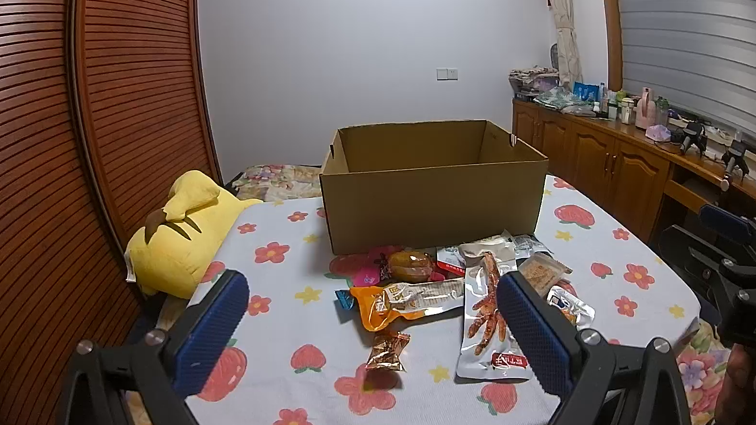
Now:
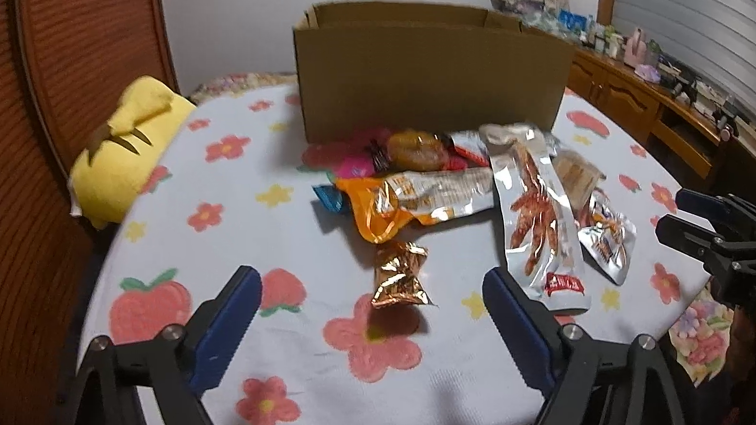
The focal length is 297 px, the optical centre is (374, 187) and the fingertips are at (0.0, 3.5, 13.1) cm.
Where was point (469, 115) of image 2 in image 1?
[460, 228]
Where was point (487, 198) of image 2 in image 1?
[458, 300]
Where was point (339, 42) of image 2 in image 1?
[354, 186]
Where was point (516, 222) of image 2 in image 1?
[475, 318]
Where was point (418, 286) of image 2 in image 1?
[396, 359]
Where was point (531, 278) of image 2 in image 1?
[480, 356]
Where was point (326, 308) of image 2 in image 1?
[338, 370]
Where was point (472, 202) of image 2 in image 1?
[446, 304]
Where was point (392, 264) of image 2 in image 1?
[381, 345]
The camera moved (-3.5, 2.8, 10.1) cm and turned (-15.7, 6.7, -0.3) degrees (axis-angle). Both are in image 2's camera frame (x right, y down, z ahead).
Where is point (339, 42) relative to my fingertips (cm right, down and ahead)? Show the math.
In image 1: (354, 186)
Lens distortion: too large to triangulate
Depth by eye ≈ 23.1 cm
Right of the camera ≈ -3.0 cm
Down from the camera ≈ -12.4 cm
From the fingertips = (right, down, depth) − fingertips = (-3.0, -12.4, 23.1) − (0.0, 3.5, 13.1) = (-3.0, -15.9, 10.0) cm
Is that point where the fingertips would close? no
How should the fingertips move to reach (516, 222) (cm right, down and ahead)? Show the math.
In image 1: (475, 318)
Lens distortion: noticeable, but triangulation still works here
With the camera's turn undone = (475, 318) rotated by (15.7, -6.7, 0.3) degrees = (431, 227)
Shift in x = 431 − 516 = -85 px
Pixels from centre = 431 − 374 = 57 px
Depth = (focal length × move right − pixels from centre × move ahead) / shift = (297 × (-3.5) − 57 × 10.1) / (-85) = (-1039.5 − 575.7) / (-85) = -1615.2 / (-85) = 19.0 cm
Right of the camera ≈ 9.9 cm
Down from the camera ≈ 2.5 cm
From the fingertips = (right, down, depth) − fingertips = (9.9, 2.5, 19.0) − (0.0, 3.5, 13.1) = (9.9, -1.0, 5.9) cm
Is that point where the fingertips would close? no
